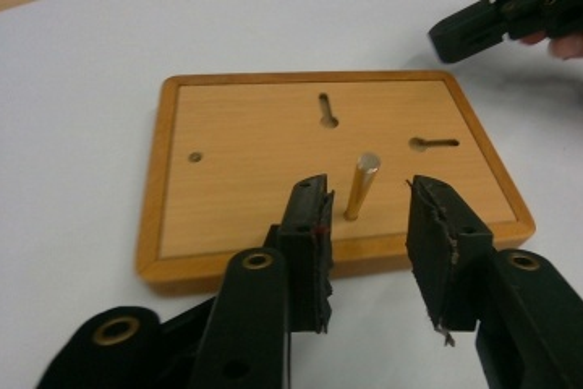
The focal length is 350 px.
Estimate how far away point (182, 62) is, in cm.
23.7
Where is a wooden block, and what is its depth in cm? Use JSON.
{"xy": [245, 140], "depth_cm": 17.4}
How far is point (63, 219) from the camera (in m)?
0.162
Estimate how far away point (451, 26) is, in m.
0.215
